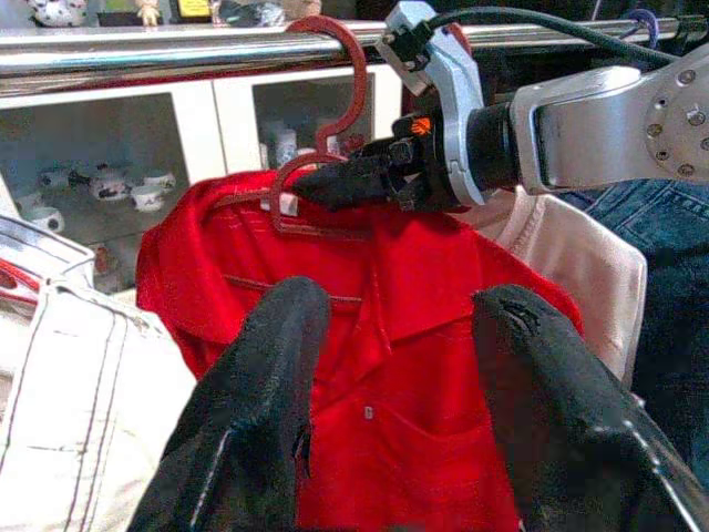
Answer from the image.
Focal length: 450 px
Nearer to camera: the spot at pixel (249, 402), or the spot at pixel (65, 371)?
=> spot at pixel (249, 402)
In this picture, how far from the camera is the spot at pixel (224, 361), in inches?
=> 2.8
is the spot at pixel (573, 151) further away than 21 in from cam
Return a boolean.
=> False
